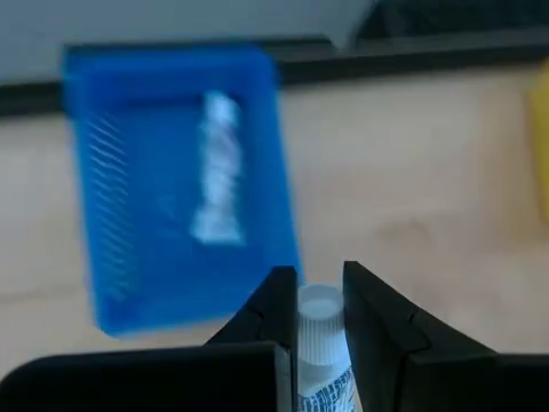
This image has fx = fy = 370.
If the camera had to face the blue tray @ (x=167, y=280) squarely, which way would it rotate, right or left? left
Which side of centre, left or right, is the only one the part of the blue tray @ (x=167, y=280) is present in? left
